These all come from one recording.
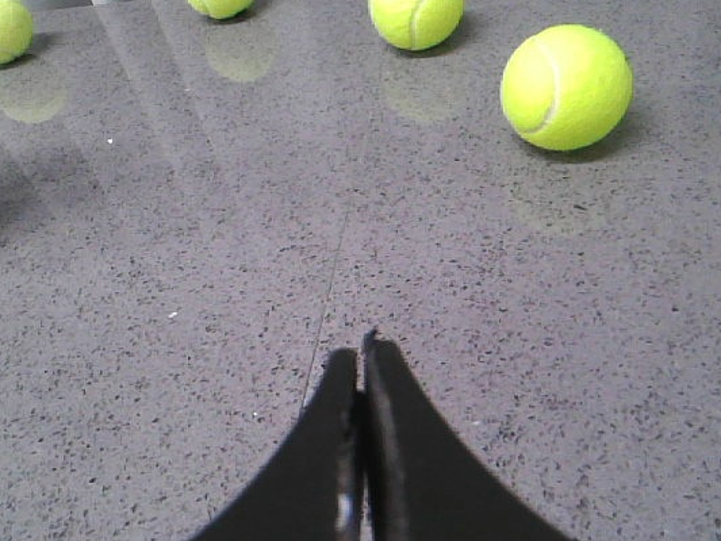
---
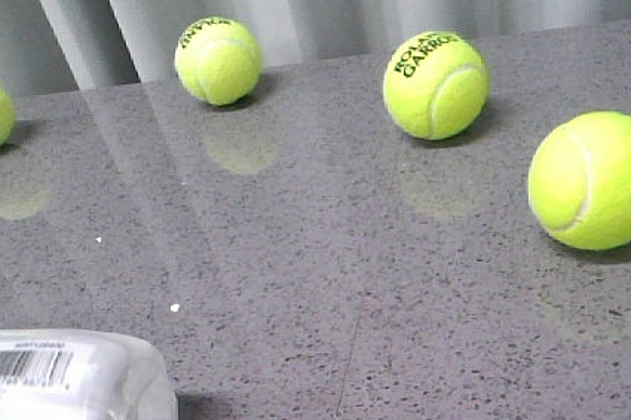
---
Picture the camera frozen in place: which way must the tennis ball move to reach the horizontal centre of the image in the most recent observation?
Left
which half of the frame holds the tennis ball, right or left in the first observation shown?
Right
